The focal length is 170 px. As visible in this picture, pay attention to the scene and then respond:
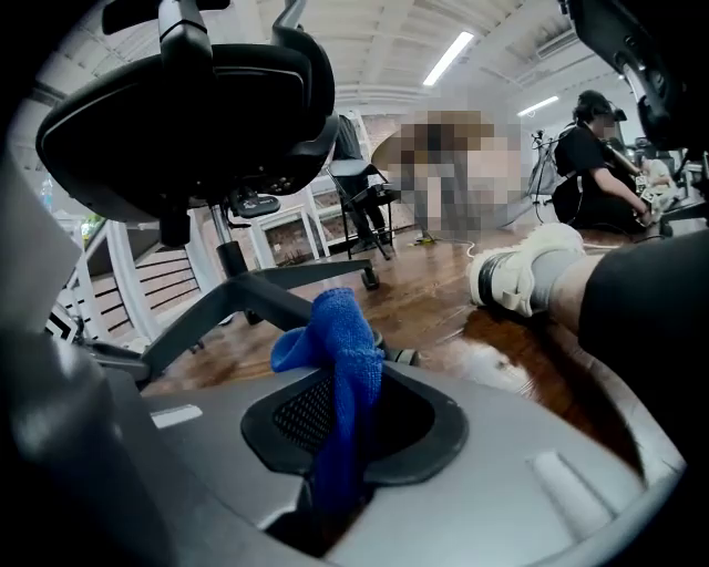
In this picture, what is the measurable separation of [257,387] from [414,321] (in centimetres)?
27.2

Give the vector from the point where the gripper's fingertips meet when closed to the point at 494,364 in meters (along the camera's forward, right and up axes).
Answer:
(0.043, 0.166, -0.046)

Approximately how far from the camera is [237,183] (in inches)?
10.62

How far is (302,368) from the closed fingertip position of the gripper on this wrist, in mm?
30

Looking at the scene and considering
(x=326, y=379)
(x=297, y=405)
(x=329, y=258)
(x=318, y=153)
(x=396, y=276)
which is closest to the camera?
(x=297, y=405)

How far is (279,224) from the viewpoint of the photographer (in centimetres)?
217.1

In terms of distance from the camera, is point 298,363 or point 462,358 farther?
point 462,358

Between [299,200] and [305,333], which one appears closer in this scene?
[305,333]

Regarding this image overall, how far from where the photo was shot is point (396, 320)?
311 millimetres

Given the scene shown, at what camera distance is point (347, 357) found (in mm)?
90

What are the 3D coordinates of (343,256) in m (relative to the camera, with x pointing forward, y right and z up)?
(1.715, -0.134, 0.237)

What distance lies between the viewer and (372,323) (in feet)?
1.057

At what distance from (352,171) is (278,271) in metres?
1.161

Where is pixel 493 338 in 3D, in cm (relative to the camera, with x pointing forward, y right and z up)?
(18.6, 18.7, -8.1)

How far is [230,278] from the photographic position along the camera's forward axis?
28.6 cm

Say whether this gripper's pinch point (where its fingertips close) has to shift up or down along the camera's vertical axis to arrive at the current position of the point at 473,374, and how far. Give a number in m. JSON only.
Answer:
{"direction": "down", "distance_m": 0.054}

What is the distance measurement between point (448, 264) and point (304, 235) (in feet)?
8.191

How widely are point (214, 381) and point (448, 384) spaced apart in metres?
0.397

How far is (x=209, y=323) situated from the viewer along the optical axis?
0.785 ft

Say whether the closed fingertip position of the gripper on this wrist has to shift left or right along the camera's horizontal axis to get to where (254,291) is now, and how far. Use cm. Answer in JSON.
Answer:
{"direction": "left", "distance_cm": 15.4}

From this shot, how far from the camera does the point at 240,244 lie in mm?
2490

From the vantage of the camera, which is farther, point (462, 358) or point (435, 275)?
point (435, 275)

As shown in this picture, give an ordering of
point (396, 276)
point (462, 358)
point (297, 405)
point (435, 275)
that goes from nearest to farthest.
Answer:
1. point (297, 405)
2. point (462, 358)
3. point (435, 275)
4. point (396, 276)

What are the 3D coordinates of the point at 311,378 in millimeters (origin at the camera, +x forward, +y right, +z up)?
(80, -24, -53)

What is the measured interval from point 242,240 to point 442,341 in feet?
10.350

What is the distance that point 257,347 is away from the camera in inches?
13.51
